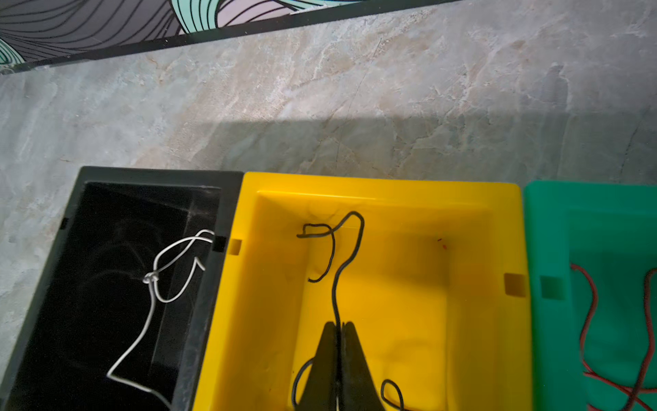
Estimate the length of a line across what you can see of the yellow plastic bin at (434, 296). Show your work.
Physical size ≈ 12.0 cm
Edge pixels: (219, 291), (527, 291)
Size in the image = 527 − 219 = 308 px
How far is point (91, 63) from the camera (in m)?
0.318
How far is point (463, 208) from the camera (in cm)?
8.9
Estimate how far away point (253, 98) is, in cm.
23.2
